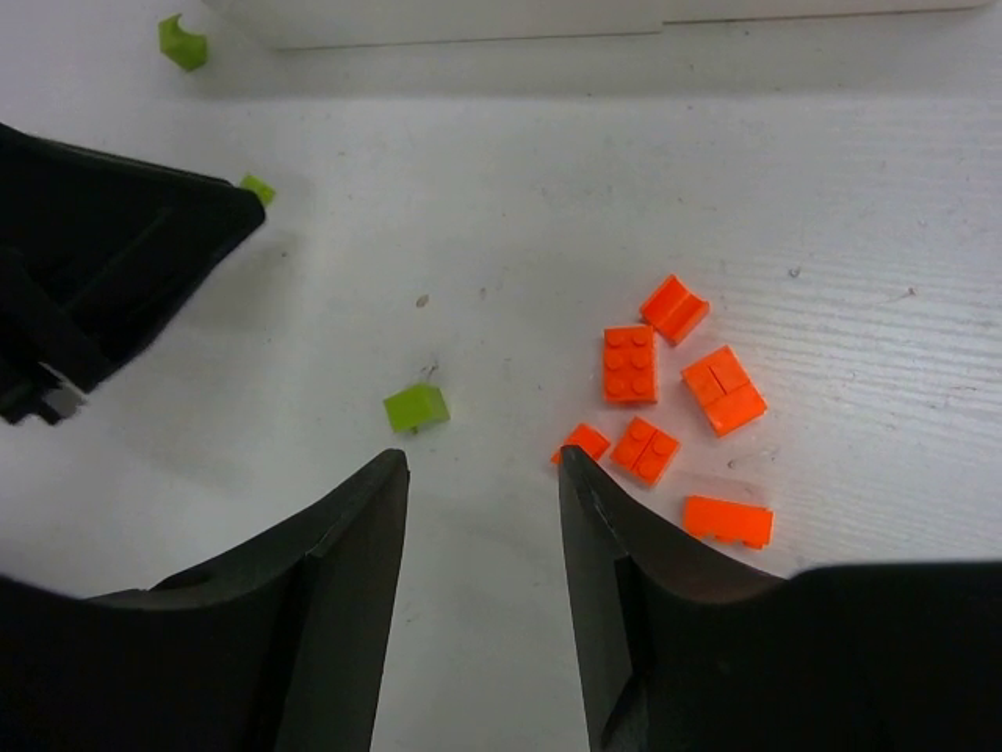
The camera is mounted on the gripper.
If I put my fingers on the right side of the small orange lego at (674, 309), from the camera's view, are they between the small orange lego at (674, 309) and the lime green brick at (418, 406)?
A) yes
B) no
B) no
Suppose wrapping paper unrolled sideways across the frame reached the small orange lego at (674, 309) first and the lime green brick at (418, 406) second. Which edge, left or right, did it start at?
A) right
B) left
A) right
